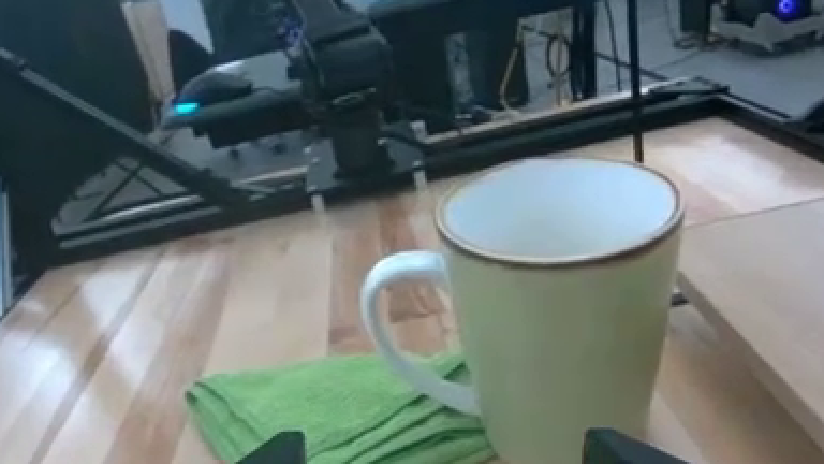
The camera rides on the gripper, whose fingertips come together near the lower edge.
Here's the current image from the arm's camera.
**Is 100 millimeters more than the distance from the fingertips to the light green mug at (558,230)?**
no

